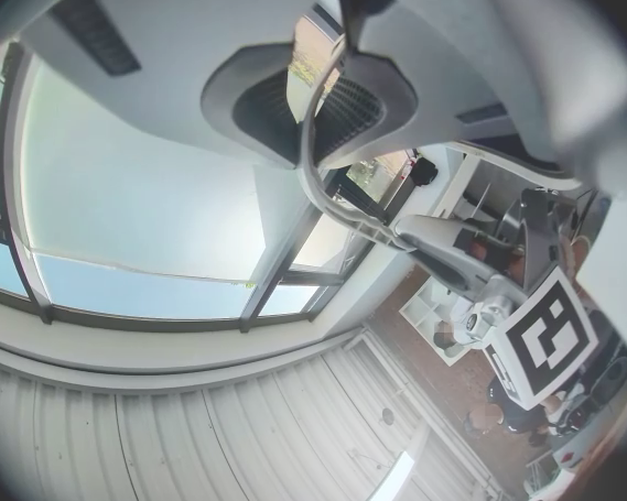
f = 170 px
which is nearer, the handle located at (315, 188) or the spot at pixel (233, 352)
handle located at (315, 188)
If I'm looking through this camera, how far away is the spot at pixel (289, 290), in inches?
61.9
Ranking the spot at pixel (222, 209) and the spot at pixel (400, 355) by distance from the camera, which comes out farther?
spot at pixel (400, 355)
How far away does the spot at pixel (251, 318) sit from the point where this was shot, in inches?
51.1
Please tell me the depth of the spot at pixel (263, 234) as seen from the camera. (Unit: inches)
39.6
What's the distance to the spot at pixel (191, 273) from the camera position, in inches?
34.3
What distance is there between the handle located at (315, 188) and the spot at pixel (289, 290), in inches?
60.8
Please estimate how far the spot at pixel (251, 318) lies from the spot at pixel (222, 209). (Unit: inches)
37.3
